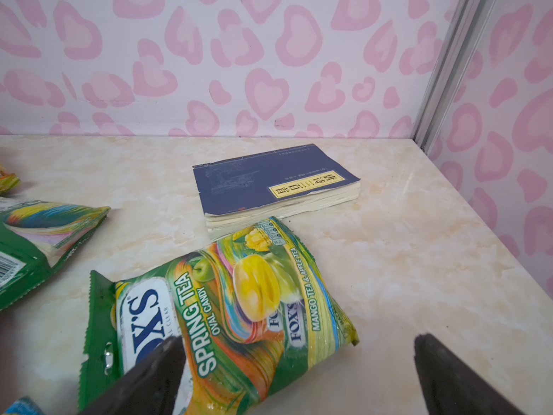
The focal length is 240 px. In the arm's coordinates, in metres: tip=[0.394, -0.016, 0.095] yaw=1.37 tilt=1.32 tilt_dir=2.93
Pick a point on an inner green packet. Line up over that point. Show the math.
Inner green packet: pixel (242, 297)
Spot straight below the gripper: (290, 408)
Gap right in the image ≈ -0.036 m
Gap up in the image ≈ 0.056 m
Image right, in the arm's axes = (cos(yaw), sin(yaw)) = (cos(1.37), sin(1.37)) = (0.199, 0.980)
Image up, in the arm's axes = (-sin(yaw), cos(yaw)) = (-0.980, 0.199)
Move = gap right × image right + gap up × image up = -0.036 × (0.199, 0.980) + 0.056 × (-0.980, 0.199) = (-0.062, -0.024) m
New position = tip + move = (0.394, -0.016) + (-0.062, -0.024) = (0.332, -0.040) m
Length of the move = √((-0.062)² + (-0.024)²) = 0.066 m
Already lined up (within 0.02 m)? 0.066 ≥ 0.02, so no
